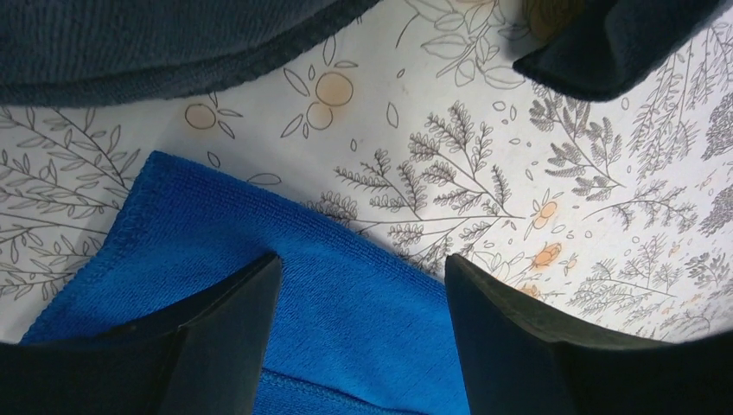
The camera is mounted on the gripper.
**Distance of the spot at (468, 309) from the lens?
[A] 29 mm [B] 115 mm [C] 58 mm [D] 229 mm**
[B] 115 mm

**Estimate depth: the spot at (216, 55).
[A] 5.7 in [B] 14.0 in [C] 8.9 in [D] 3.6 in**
[D] 3.6 in

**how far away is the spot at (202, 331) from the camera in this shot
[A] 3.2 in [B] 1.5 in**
[A] 3.2 in

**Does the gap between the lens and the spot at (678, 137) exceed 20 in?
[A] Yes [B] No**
[B] No

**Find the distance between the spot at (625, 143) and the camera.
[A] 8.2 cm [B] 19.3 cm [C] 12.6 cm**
[B] 19.3 cm

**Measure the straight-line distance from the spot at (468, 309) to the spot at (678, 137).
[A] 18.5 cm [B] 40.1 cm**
[A] 18.5 cm

